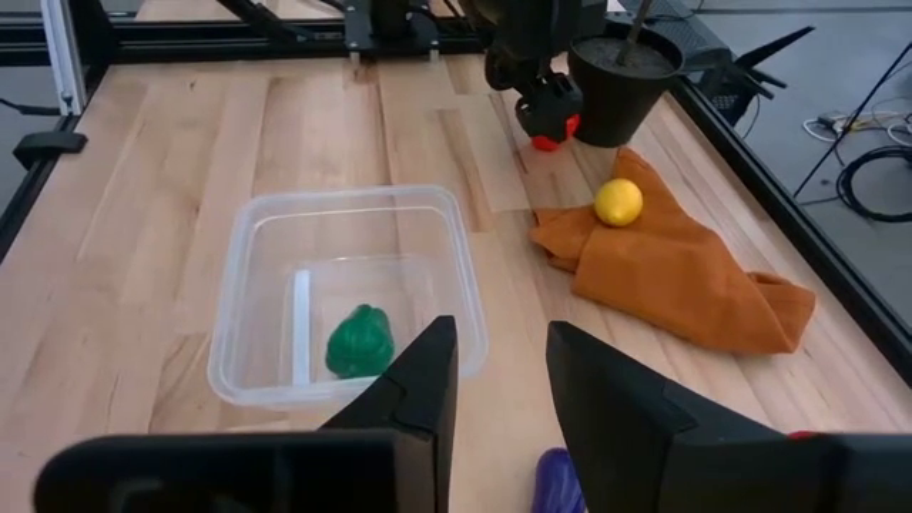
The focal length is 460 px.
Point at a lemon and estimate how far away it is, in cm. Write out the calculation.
Location: (619, 198)
Opposite edges: (594, 202), (641, 202)
Apparent span = 641 - 594 = 47 px
Real span ~ 4.2 cm
Depth = focal length * real span / apparent span = 460 * 4.2 / 47 = 41.1 cm
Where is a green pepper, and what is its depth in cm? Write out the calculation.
Location: (359, 351)
Opposite edges: (328, 342), (392, 342)
Apparent span = 392 - 328 = 64 px
Real span ~ 4.3 cm
Depth = focal length * real span / apparent span = 460 * 4.3 / 64 = 30.9 cm
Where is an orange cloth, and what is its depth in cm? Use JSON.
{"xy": [657, 268], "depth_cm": 38.2}
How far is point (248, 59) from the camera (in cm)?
60.8
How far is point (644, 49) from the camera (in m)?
0.52
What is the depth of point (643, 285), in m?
0.38
